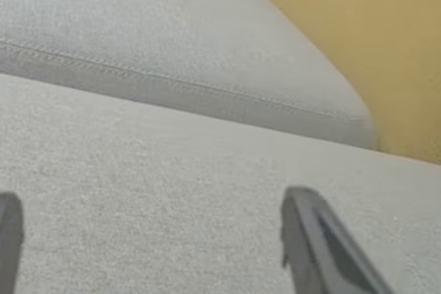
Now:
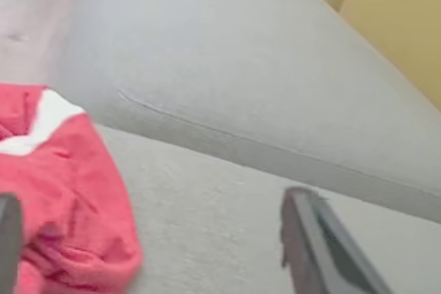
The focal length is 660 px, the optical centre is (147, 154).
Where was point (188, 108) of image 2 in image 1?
[16, 30]
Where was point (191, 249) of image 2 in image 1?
out of view
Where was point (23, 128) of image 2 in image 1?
out of view
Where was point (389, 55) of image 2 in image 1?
out of view
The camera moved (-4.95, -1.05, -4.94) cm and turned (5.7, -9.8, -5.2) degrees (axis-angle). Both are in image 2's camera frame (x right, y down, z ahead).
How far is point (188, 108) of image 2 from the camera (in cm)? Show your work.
Same point in image 1: (16, 30)
Lens distortion: small
Without the rotation = (16, 30) rotated by (-5.7, 9.8, 5.2) degrees = (140, 93)
Disparity in x = 140 - 188 = -48 px
Pixels from centre = 140 - 147 = -7 px
Depth = (focal length * move right - pixels from centre * move ahead) / disparity = (660 * (-4.95) - (-7) * (-4.94)) / (-48) = (-3267 - 34.58) / (-48) = -3301.58 / (-48) = 68.8 cm
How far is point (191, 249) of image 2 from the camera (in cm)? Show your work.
Same point in image 1: out of view, so can't triangulate
Estimated depth ≈ 37.5 cm
